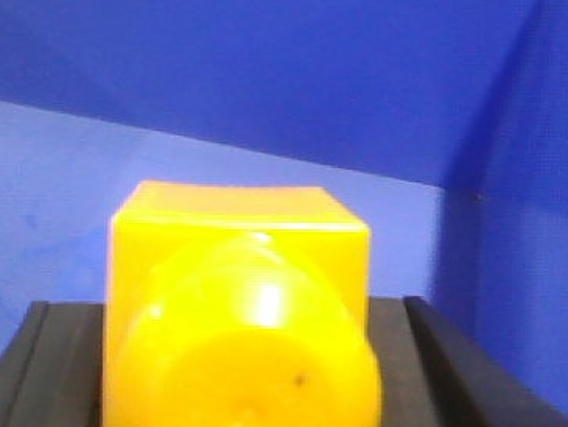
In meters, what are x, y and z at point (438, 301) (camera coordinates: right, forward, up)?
(0.079, 0.409, -0.045)

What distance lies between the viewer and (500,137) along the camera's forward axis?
0.44m

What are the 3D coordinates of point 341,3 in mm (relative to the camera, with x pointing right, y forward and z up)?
(32, 422, 117)

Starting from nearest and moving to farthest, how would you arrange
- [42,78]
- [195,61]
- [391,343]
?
[391,343] → [195,61] → [42,78]

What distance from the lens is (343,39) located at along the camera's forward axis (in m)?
0.43

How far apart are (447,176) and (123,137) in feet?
0.68

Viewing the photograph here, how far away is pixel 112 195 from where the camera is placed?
1.489 ft

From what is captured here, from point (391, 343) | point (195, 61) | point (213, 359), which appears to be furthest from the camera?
point (195, 61)

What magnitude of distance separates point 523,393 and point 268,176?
390 mm

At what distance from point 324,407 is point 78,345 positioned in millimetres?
41

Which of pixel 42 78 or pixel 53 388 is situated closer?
pixel 53 388

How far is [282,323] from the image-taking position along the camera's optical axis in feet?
0.24

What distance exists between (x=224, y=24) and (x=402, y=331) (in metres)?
0.36

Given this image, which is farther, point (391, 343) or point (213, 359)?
point (391, 343)

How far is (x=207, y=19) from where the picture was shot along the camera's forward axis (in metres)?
0.45

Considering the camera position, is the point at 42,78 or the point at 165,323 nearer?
the point at 165,323

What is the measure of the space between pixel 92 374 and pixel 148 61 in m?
0.40

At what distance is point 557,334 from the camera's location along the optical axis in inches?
9.65

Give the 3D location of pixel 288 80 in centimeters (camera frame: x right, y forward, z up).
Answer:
(0.3, 45.8, 8.0)

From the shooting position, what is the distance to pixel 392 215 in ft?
1.50

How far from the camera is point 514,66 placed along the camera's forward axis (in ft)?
1.38

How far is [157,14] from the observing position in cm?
45.2

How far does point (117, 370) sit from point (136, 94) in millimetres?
428
